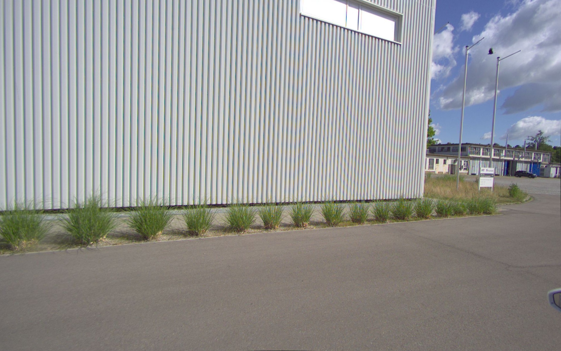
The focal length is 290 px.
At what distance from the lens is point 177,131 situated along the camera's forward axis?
23.9 ft

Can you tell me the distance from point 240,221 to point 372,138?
6396 millimetres

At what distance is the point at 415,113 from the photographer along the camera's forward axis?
11.1m

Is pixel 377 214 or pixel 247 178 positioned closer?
pixel 377 214

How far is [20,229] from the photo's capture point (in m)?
4.14

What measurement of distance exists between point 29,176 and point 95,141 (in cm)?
143

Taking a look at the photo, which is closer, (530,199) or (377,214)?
(377,214)

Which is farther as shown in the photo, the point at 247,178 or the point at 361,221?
the point at 247,178

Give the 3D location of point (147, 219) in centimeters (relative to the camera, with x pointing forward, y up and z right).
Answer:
(490, -69, -230)

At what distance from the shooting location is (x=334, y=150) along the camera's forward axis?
31.3 ft

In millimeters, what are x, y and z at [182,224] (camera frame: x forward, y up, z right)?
(5684, -885, -1981)

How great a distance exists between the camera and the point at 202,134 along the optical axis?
24.9ft

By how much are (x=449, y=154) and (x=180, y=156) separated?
72.1 metres

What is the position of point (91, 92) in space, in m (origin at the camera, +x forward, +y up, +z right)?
(6.41, 1.82, -4.25)

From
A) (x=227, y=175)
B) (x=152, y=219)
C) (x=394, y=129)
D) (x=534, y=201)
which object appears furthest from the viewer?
(x=534, y=201)

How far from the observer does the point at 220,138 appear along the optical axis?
307 inches

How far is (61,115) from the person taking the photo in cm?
620

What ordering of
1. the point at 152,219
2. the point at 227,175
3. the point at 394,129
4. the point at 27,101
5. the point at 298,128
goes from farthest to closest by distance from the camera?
the point at 394,129, the point at 298,128, the point at 227,175, the point at 27,101, the point at 152,219

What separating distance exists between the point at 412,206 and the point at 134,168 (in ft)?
23.6

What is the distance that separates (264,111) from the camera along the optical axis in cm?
828

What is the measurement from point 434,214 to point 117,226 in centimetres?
792

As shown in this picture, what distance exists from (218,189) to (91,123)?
327 cm

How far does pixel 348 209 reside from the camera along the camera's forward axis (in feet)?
23.2
